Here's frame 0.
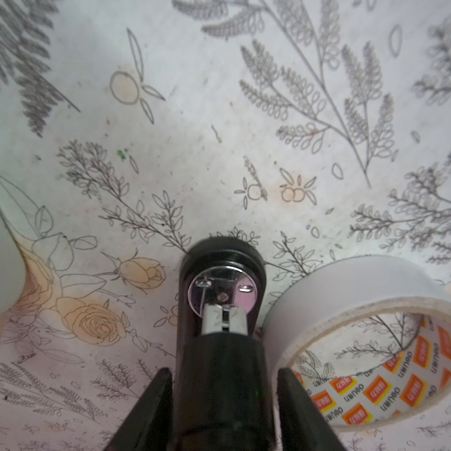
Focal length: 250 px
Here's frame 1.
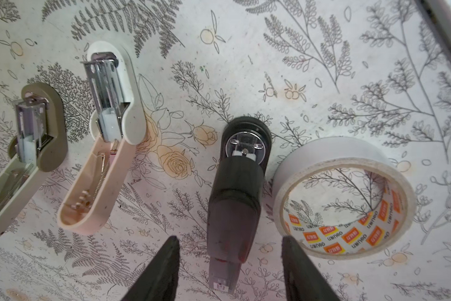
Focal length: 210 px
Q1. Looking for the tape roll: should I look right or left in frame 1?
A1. Right

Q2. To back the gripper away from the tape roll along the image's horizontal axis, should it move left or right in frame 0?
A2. Left

